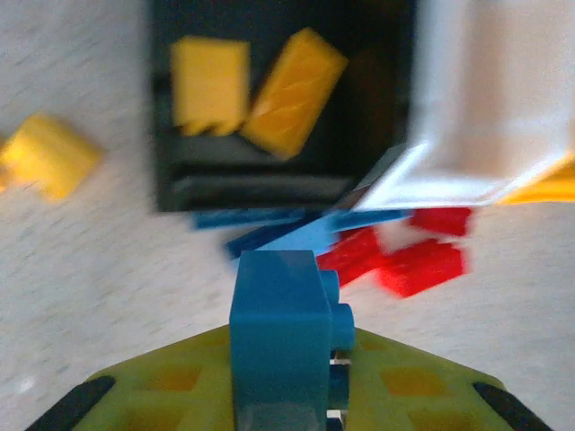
Please compare the spot at (519, 255) and the spot at (296, 30) and say which is nearer to the camera.
Options: the spot at (519, 255) | the spot at (296, 30)
Answer:
the spot at (296, 30)
Please compare the blue brick near (278, 323) and the spot at (556, 139) and say which is nearer to the camera.
Options: the blue brick near (278, 323) | the spot at (556, 139)
Answer:
the blue brick near (278, 323)
Please compare the spot at (144, 75) and the spot at (408, 348) and say which is nearer to the camera.
Options: the spot at (144, 75) | the spot at (408, 348)
Answer:
the spot at (408, 348)
What distance is the spot at (458, 372) from the camera at?
Options: 12 cm | 41 cm | 7 cm | 22 cm
Answer:
7 cm
